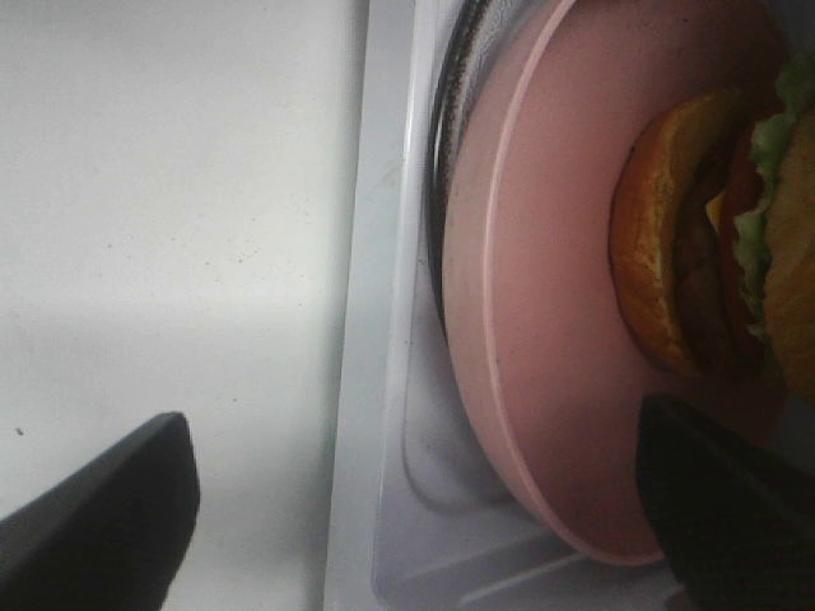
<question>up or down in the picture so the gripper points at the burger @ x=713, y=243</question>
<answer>Up.</answer>
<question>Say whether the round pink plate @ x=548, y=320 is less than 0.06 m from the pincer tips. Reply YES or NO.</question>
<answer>NO.</answer>
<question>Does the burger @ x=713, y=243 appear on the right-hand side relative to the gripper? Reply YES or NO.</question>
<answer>YES.</answer>
